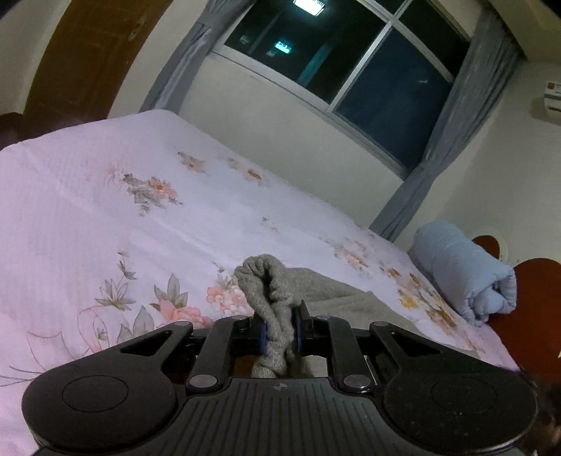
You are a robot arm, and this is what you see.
What's the camera's distance to the surface at 272,179 (inches)?
The depth is 37.6 inches.
Say the depth of the surface at 64,170. [inches]
Depth: 9.7 inches.
The surface at 213,30 further away than the surface at 489,219?
No
I want to know how far the surface at 120,332 is from the camera. [inches]
6.4 inches.
